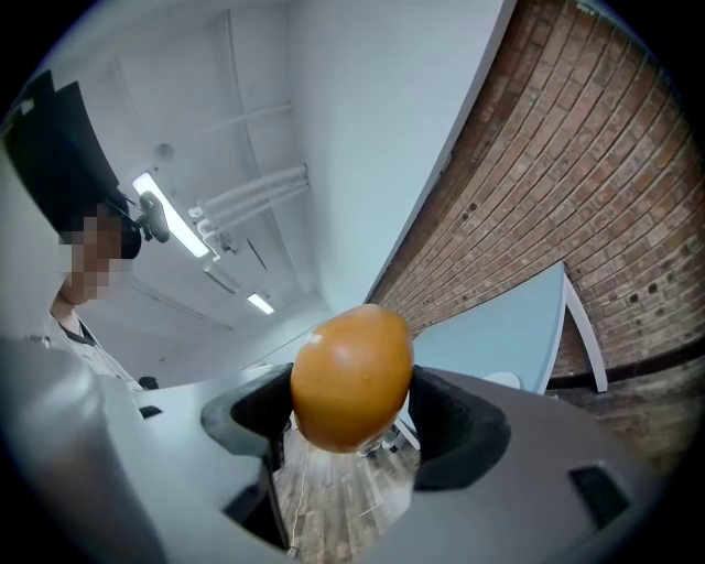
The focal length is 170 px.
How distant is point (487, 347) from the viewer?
1.546ft

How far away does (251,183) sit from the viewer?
1.39 meters

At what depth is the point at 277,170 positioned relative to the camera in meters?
1.70

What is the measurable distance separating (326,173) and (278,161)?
80.5cm

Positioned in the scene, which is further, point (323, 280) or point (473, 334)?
point (323, 280)

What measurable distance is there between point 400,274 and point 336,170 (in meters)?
1.07

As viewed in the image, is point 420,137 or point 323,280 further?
point 323,280

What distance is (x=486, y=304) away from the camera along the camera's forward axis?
0.80 meters

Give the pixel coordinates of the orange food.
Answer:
(353, 378)

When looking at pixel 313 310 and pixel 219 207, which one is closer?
pixel 219 207

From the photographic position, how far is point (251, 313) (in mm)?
4195

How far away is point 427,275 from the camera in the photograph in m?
1.19

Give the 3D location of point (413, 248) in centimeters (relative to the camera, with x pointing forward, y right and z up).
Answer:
(118.1, 47.2, 26.1)

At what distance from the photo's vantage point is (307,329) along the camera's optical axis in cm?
458.3

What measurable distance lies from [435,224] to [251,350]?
506.6 cm

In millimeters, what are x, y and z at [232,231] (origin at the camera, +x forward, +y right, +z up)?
(2106, -1738, 763)

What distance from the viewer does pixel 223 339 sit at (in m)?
3.98

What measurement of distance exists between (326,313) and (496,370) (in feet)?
15.47
